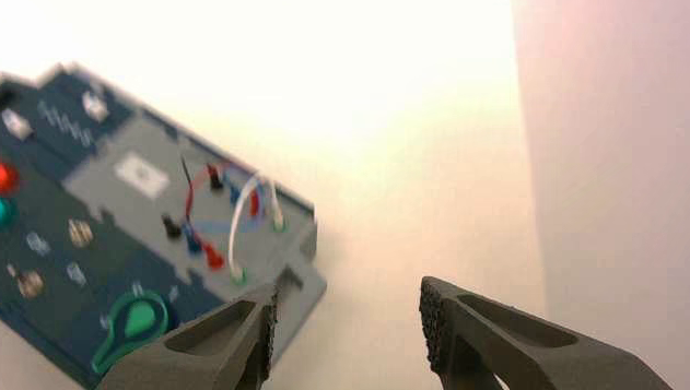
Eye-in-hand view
Which is the more faraway one, pixel column 171, row 63 or pixel column 260, row 351?
Answer: Pixel column 171, row 63
depth of pixel column 326, row 150 relative to pixel column 54, row 220, how much more
Answer: 16 cm
distance camera pixel column 595, row 288
Answer: 41 cm
What's the as-the-crow-flies distance from pixel column 54, row 220 to pixel column 171, row 63?
Answer: 28 cm
